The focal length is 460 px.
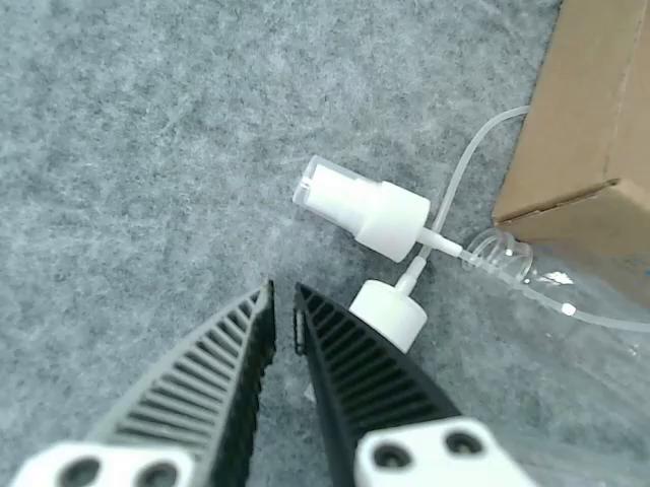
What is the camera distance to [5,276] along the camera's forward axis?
136 mm

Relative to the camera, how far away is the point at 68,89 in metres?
0.148

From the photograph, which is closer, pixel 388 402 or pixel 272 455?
pixel 388 402

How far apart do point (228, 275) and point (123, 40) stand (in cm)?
8.6

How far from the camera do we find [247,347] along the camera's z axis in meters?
0.106

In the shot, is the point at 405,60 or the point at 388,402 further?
the point at 405,60

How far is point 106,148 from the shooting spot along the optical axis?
0.147 metres

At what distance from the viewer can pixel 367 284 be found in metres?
0.143

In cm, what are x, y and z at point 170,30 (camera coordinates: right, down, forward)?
(-5.3, -7.5, 15.6)

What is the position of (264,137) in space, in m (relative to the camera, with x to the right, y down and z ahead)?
(-0.021, -0.038, 0.155)

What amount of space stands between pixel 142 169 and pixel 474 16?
5.61 inches

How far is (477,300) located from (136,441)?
11.8 cm

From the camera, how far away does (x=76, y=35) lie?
0.151m

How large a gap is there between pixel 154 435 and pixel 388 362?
0.161 feet

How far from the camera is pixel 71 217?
142 mm

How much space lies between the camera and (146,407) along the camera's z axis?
0.292 feet

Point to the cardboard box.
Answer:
(589, 111)
